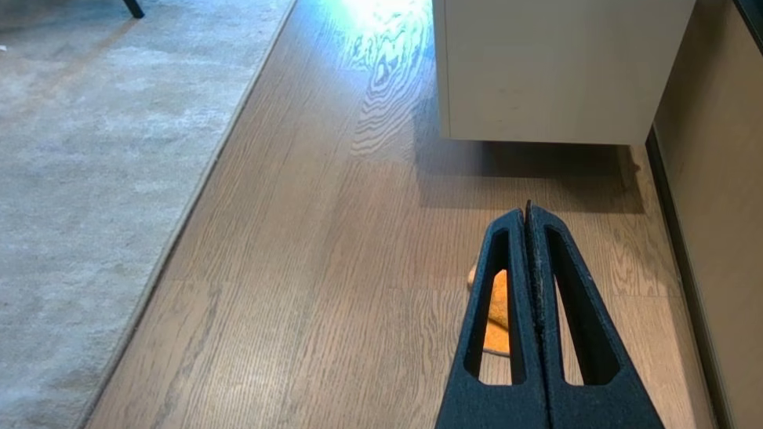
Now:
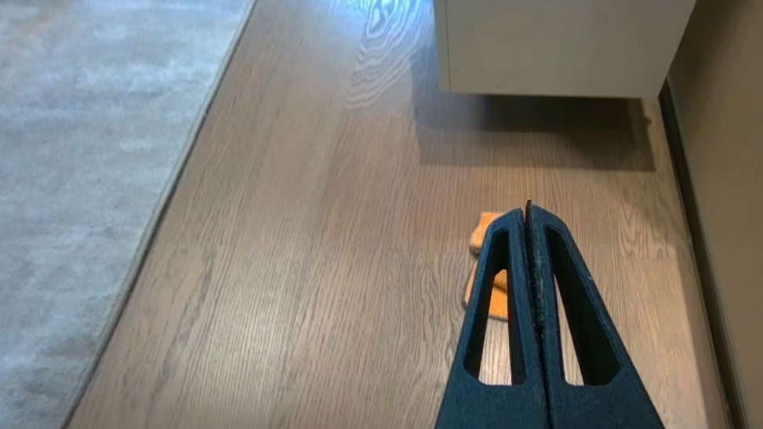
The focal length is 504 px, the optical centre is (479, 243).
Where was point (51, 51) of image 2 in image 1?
[74, 101]
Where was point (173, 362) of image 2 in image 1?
[175, 395]
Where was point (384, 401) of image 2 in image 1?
out of view
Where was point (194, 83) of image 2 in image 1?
[207, 130]
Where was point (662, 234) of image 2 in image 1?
[652, 273]
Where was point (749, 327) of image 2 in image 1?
[737, 358]
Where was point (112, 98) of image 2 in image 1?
[129, 144]
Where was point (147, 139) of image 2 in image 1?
[159, 182]
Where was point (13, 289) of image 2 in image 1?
[22, 322]
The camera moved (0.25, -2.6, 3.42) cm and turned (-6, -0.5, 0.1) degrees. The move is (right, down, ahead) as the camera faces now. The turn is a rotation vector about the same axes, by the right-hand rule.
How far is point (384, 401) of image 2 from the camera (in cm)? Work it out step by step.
Same point in image 1: out of view, so can't triangulate
Estimated depth: about 70.2 cm
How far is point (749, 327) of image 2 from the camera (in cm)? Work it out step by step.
Same point in image 1: (737, 358)
Lens distortion: small
Corrected for the turn = (737, 358) rotated by (6, 0.5, -0.1) degrees = (738, 304)
Shift in y = 304 - 327 = -23 px
Pixels from centre = 304 - 243 = 61 px
Depth = (focal length * move down - pixels from centre * move ahead) / shift = (504 * (-2.6) - 61 * 3.42) / (-23) = (-1310.4 - 208.62) / (-23) = -1519.02 / (-23) = 66.0 cm
